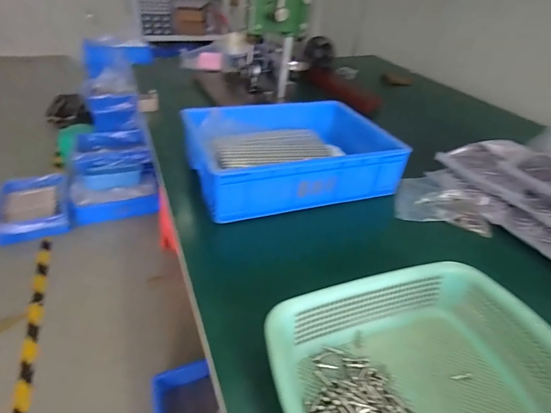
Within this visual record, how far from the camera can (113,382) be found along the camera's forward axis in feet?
3.435

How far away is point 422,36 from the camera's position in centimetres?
218.0

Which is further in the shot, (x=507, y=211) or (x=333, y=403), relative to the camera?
(x=507, y=211)

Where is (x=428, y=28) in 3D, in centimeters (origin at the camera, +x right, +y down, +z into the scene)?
(94.3, -110.2, 214.3)

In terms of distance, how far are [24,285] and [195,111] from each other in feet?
3.827

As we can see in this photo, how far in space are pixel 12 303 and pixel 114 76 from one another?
4.417ft

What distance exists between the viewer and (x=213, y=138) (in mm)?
743

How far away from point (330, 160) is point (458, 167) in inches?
11.63

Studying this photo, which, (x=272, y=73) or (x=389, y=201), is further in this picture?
(x=272, y=73)

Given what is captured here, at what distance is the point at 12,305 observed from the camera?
133.1cm

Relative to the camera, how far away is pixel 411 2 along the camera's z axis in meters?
2.117

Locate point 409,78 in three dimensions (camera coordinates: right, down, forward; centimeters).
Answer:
(47.6, -45.4, 123.0)

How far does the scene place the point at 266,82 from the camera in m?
1.066

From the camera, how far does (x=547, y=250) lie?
0.603 metres

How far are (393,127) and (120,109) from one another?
4.840 ft

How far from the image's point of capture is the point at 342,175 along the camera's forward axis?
680 mm

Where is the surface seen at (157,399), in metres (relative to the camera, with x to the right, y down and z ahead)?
(-0.337, 0.554, 0.996)

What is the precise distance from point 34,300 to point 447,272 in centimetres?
141.2

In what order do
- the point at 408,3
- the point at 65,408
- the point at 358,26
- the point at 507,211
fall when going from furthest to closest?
the point at 358,26, the point at 408,3, the point at 65,408, the point at 507,211

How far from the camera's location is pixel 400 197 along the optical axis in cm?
73.1

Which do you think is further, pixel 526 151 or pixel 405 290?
pixel 526 151

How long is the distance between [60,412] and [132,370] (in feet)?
0.658

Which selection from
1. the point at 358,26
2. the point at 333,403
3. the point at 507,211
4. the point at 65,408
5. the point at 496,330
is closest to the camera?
the point at 333,403
